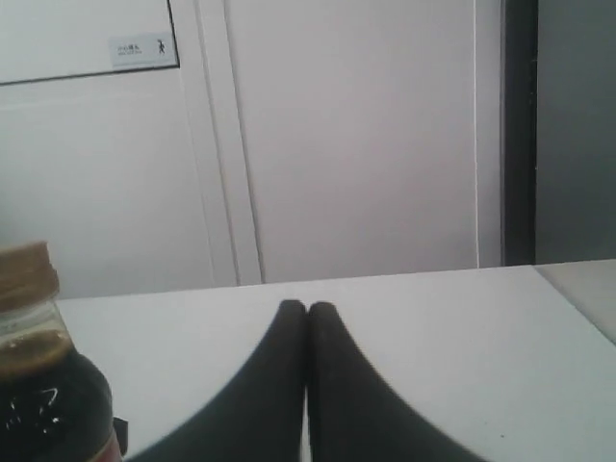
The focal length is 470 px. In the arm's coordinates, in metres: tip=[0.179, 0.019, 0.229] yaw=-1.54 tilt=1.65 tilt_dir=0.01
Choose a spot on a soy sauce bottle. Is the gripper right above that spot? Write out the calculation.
Soy sauce bottle: at (43, 395)
Going straight down, the gripper lands: below the picture
Offset right in the picture ≈ -0.136 m
Offset up in the picture ≈ 0.093 m
Picture right, in the arm's axes = (cos(yaw), sin(yaw)) = (cos(-1.54), sin(-1.54)) = (0.031, -1.000)
Picture up, in the arm's axes = (-sin(yaw), cos(yaw)) = (1.000, 0.031)
Move = offset right * picture right + offset up * picture up = -0.136 * (0.031, -1.000) + 0.093 * (1.000, 0.031) = (0.089, 0.139) m
New position = tip + move = (0.179, 0.019) + (0.089, 0.139) = (0.268, 0.158) m
Length of the move = sqrt(0.089^2 + 0.139^2) = 0.165 m
Lined up (within 0.02 m)? 0.165 >= 0.02, so no
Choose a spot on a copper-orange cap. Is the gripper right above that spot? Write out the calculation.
Copper-orange cap: at (24, 274)
Going straight down, the gripper lands: below the picture
Offset right in the picture ≈ -0.133 m
Offset up in the picture ≈ 0.104 m
Picture right, in the arm's axes = (cos(yaw), sin(yaw)) = (cos(-1.54), sin(-1.54)) = (0.031, -1.000)
Picture up, in the arm's axes = (-sin(yaw), cos(yaw)) = (1.000, 0.031)
Move = offset right * picture right + offset up * picture up = -0.133 * (0.031, -1.000) + 0.104 * (1.000, 0.031) = (0.100, 0.136) m
New position = tip + move = (0.179, 0.019) + (0.100, 0.136) = (0.279, 0.155) m
Length of the move = sqrt(0.100^2 + 0.136^2) = 0.169 m
Lined up (within 0.02 m)? 0.169 >= 0.02, so no
